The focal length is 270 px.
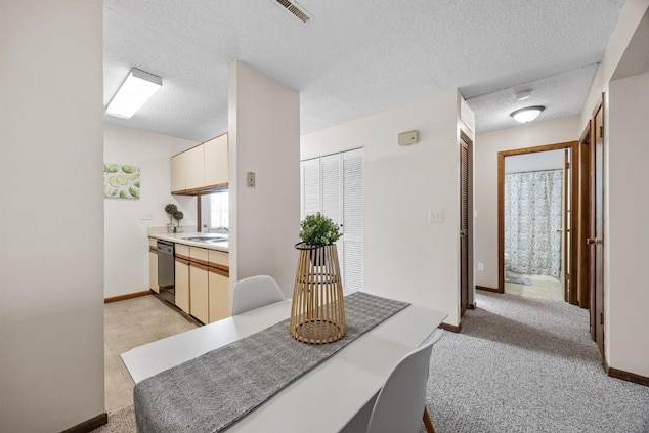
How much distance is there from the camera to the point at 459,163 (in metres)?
2.66

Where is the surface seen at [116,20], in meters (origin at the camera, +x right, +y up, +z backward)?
(-1.31, 1.23, -1.66)

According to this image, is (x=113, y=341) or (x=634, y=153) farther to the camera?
(x=113, y=341)

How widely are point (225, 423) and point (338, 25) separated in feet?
6.74

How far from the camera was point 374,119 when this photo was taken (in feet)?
10.6

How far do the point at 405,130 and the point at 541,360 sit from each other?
7.87 ft

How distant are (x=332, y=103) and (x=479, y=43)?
145 centimetres

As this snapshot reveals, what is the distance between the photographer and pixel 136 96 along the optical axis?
256 cm

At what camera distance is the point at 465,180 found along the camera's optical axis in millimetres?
3085

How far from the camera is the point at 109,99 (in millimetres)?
2681

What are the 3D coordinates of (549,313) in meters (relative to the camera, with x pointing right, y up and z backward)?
(2.59, -1.12, -3.08)

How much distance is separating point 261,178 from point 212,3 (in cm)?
118

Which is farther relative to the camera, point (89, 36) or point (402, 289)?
point (402, 289)

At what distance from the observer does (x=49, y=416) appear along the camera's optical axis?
52.4 inches

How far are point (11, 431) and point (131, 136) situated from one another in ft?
11.7

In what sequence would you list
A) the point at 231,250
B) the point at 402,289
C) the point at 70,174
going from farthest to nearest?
the point at 402,289 > the point at 231,250 > the point at 70,174

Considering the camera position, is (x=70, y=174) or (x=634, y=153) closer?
(x=70, y=174)

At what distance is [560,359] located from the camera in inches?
83.6

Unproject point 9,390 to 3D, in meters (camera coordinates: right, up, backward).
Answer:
(-1.46, -0.81, -1.23)

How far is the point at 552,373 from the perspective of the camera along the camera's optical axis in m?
1.95

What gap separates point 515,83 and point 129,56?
330 cm

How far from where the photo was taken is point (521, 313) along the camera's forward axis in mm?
3093

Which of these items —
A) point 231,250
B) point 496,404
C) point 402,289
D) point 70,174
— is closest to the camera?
point 70,174
